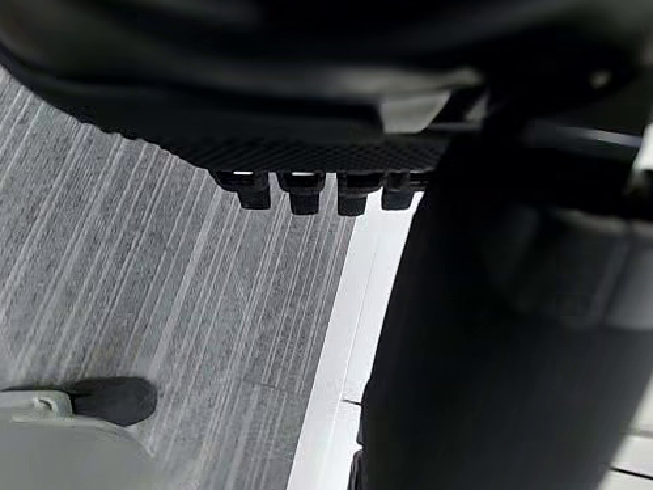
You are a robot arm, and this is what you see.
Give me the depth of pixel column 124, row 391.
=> 545mm.
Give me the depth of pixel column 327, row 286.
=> 763mm.
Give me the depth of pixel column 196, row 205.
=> 648mm.
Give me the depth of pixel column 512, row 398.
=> 47mm.
